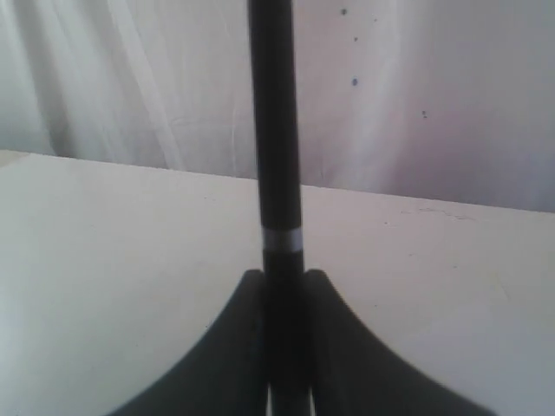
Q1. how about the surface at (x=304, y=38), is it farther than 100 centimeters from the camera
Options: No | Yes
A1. No

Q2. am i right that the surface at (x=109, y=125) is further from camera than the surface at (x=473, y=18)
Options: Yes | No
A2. Yes

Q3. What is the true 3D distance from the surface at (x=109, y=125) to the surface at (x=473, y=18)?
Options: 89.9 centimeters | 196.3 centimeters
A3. 89.9 centimeters

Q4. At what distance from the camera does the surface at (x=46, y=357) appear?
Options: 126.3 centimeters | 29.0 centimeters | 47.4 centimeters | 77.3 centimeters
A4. 47.4 centimeters

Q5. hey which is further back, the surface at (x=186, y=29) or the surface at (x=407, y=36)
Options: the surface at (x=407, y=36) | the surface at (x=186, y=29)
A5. the surface at (x=186, y=29)

